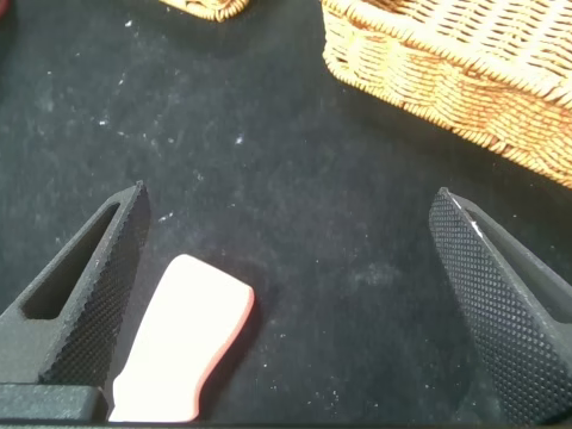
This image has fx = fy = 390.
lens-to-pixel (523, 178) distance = 0.223 meters
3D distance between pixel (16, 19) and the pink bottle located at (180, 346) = 0.351 meters
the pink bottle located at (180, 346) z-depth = 0.211 meters
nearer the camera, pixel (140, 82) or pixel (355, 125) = Pixel (355, 125)
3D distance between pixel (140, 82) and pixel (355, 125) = 0.172 meters
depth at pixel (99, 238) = 0.097 meters
